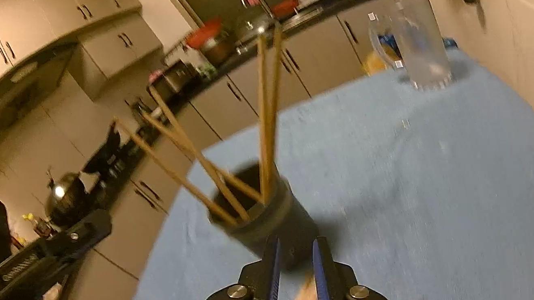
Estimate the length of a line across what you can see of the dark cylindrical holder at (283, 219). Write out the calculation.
Actual size: about 7.2 cm
Opposite edges: (247, 247), (290, 188)
Size in the image = sqrt((290 - 247)^2 + (247 - 188)^2) = 73 px
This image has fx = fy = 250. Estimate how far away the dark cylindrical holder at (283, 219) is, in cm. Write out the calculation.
Distance from the camera = focal length * actual size / size in the image = 250 * 7.2 / 73 = 24.7 cm
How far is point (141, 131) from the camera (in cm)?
159.4
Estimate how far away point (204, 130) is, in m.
1.642
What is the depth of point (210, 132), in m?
1.691
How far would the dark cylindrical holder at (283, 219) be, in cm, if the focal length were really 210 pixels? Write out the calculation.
Distance from the camera = focal length * actual size / size in the image = 210 * 7.2 / 73 = 20.7 cm
